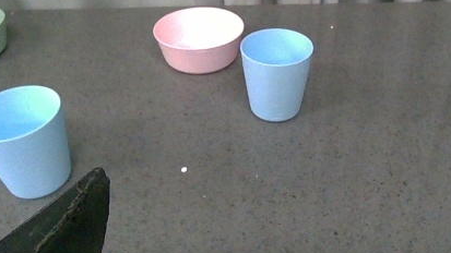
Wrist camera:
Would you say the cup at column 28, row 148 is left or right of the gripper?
left
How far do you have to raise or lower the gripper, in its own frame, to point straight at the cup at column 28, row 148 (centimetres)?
15.8 cm down
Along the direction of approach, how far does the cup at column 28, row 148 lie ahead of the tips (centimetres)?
20.4 cm
